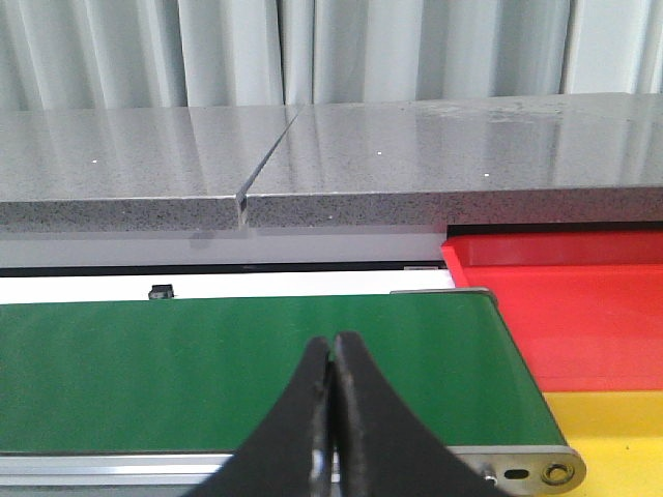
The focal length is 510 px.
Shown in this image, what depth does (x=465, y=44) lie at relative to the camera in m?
1.080

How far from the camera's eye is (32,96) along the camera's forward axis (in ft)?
3.877

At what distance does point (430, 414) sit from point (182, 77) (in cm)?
105.6

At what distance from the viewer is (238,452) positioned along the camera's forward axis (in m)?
0.071

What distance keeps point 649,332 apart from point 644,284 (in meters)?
0.092

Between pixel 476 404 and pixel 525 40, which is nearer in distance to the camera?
pixel 476 404

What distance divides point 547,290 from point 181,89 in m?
0.929

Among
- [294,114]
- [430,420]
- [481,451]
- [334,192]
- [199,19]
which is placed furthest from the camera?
[199,19]

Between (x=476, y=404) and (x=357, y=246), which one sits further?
(x=357, y=246)

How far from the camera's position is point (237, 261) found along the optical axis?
1.907ft

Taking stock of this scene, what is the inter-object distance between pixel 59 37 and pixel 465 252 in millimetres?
1040

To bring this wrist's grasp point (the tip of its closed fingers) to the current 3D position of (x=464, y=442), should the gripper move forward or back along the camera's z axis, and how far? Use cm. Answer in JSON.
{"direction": "forward", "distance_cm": 13.7}

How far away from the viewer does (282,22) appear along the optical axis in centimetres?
106.6

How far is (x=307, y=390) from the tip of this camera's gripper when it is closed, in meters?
0.031

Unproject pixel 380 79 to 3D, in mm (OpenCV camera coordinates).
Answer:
(114, -343, 1117)

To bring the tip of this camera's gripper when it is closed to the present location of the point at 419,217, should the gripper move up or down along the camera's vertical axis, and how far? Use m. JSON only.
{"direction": "up", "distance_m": 0.051}

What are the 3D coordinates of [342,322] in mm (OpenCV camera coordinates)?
(10, 60, 357)

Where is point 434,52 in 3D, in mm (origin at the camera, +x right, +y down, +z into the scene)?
(227, -395, 1101)

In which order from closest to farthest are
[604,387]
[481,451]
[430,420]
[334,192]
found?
[481,451] < [430,420] < [604,387] < [334,192]

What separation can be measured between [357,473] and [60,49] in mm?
1304

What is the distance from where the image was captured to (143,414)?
28.2 centimetres

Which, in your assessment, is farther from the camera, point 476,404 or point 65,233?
point 65,233

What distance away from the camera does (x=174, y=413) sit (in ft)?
0.926

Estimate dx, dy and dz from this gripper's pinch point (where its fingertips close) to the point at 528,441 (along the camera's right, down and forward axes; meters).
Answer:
(0.096, 0.069, 0.137)

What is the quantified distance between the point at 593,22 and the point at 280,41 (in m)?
0.629

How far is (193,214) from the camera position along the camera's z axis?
1.781 ft

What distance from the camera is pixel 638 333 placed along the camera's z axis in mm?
440
